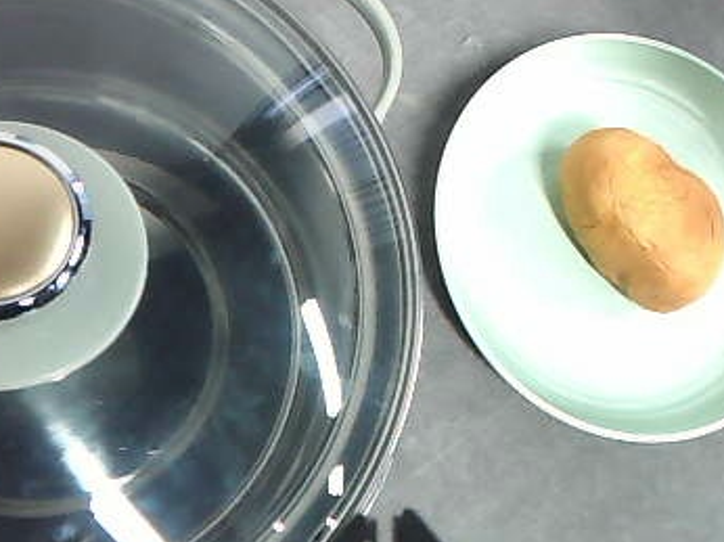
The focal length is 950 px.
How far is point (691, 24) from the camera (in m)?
0.52
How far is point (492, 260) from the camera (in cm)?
46.6
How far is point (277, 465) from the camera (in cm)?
36.2
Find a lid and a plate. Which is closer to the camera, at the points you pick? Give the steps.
Lid: at (65, 317), depth: about 24.2 cm
Plate: at (628, 373), depth: about 47.0 cm
Depths: 24.2 < 47.0
Closer: lid
